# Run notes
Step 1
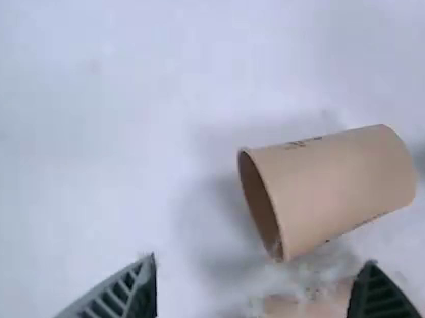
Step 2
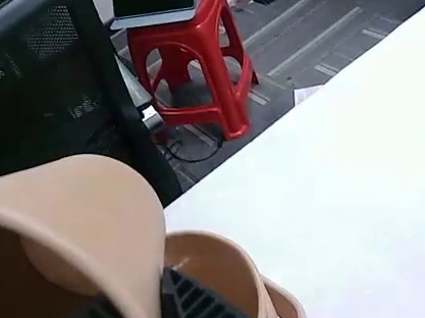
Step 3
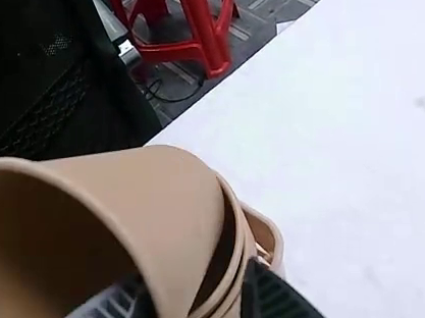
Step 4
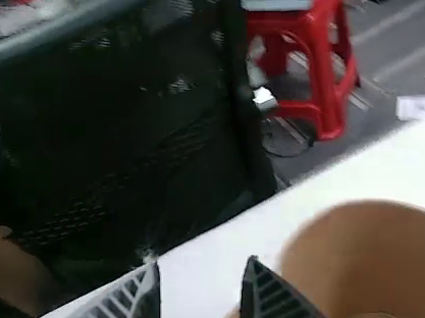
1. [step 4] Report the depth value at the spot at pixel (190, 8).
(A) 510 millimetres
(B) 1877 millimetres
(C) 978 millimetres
A
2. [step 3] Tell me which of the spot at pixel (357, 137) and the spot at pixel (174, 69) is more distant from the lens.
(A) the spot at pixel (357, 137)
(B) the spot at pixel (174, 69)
B
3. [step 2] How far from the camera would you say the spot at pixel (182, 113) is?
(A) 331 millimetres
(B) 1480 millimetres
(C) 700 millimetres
B
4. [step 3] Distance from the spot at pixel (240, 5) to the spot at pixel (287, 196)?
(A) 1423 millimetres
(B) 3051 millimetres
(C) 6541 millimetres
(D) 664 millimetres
A
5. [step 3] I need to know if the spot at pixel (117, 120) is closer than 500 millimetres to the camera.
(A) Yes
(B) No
B
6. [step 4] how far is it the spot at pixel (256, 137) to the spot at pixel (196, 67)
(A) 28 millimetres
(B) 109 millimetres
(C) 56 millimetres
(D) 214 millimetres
D
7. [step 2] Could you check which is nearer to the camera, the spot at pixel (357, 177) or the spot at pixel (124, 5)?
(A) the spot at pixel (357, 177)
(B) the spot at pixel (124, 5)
A
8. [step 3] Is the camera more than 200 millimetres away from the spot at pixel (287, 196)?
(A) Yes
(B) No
A
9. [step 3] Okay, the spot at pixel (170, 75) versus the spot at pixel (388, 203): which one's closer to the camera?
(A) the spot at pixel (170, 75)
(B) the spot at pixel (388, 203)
B
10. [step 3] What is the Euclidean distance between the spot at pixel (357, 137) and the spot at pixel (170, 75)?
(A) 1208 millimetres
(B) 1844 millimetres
A
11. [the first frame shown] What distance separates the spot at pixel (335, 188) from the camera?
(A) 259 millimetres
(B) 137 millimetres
A
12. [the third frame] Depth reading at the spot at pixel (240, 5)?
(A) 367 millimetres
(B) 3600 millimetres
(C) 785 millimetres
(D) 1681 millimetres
D
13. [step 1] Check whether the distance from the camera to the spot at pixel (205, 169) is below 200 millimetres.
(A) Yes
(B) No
B
